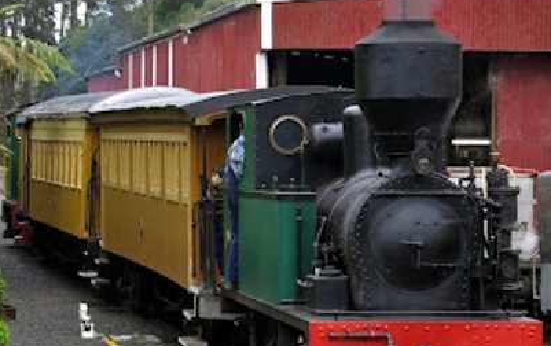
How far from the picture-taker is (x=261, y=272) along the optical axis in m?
14.2

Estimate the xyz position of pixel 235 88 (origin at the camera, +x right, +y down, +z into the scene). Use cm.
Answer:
(-71, -150, 2992)

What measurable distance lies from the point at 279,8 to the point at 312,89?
12802 millimetres

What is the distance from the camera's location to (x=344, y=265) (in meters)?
12.8

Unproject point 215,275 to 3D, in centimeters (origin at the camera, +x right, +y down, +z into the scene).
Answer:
(-59, 101, 1647)

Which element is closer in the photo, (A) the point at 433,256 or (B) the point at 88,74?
(A) the point at 433,256

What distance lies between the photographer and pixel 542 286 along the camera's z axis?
1896 centimetres

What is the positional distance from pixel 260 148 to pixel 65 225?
1464cm

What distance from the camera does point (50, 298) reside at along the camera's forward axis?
24763 millimetres

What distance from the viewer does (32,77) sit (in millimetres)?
26026

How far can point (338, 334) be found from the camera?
482 inches

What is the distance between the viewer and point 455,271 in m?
12.7

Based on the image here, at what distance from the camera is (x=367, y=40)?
12425mm

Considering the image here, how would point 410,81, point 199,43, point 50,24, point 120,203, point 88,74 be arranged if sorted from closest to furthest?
point 410,81, point 120,203, point 199,43, point 88,74, point 50,24

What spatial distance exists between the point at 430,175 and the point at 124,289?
1276 cm

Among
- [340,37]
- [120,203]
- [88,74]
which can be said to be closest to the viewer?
[120,203]

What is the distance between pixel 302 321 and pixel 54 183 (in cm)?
1815

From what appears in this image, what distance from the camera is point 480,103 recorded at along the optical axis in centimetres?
2760

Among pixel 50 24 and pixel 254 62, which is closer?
pixel 254 62

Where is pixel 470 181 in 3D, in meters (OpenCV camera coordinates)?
(1.49, 0.07, 12.83)

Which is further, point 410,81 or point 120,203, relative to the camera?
point 120,203

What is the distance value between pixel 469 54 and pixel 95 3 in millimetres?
52373

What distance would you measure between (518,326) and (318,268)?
164 centimetres
